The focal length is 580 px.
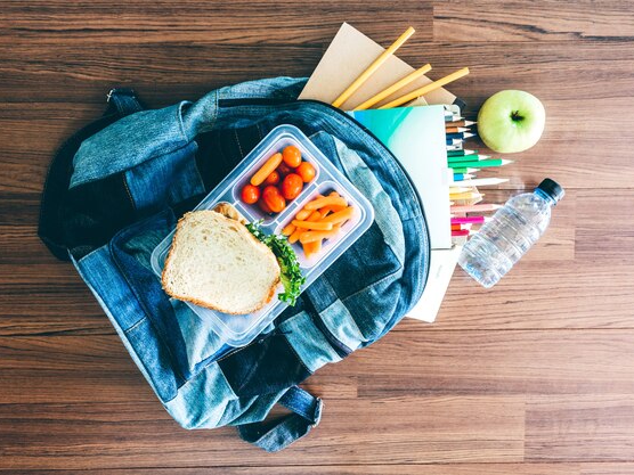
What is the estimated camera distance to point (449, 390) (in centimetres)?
82

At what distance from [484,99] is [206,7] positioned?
15.5 inches

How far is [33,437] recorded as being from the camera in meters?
0.84

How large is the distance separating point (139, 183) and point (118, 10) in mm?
269

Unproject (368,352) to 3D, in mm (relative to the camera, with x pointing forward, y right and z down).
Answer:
(816, 74, 163)

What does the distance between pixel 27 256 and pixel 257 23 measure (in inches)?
17.7

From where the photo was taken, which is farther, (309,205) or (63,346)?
(63,346)

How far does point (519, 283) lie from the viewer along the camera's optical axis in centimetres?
80

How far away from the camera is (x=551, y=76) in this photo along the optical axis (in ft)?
2.56

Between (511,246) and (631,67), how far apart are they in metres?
0.29

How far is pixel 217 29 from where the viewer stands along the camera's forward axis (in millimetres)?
785

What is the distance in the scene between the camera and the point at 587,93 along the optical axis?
0.78 m

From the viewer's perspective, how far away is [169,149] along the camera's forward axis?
0.69 metres

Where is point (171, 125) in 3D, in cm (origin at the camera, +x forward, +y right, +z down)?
(68, -17, -13)

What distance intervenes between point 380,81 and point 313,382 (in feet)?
1.39

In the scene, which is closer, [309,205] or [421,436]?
[309,205]

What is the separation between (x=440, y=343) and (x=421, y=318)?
0.05m

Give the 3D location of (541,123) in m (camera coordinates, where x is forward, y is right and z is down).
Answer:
(0.74, 0.29, -0.15)

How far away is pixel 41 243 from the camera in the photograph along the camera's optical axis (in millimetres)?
806

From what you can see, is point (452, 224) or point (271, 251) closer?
point (271, 251)

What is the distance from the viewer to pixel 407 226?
2.23 feet
